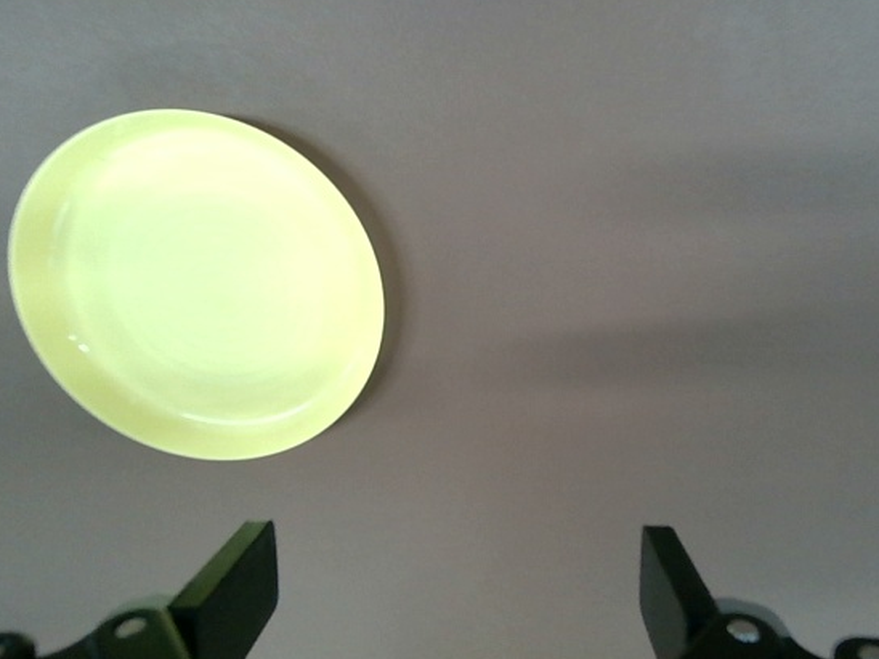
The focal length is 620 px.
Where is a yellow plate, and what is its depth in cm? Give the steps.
Location: (198, 289)
Endpoints: (21, 197), (370, 371)
Size in the image = √((370 − 21)² + (371 − 197)²) = 390 px
Real size ≈ 18.6 cm
Distance from the camera = focal length × real size / size in the image = 620 × 18.6 / 390 = 29.6 cm
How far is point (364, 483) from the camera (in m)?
0.367
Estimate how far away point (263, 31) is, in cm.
28.9
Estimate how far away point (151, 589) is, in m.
0.389
